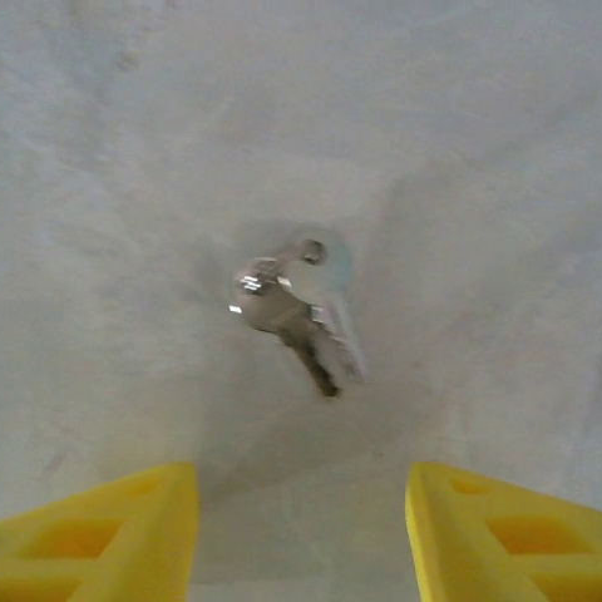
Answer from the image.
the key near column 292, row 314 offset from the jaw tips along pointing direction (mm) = 17
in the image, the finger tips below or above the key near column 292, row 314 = below
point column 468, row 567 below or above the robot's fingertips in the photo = below
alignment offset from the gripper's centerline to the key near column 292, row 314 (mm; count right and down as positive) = [-2, -28]
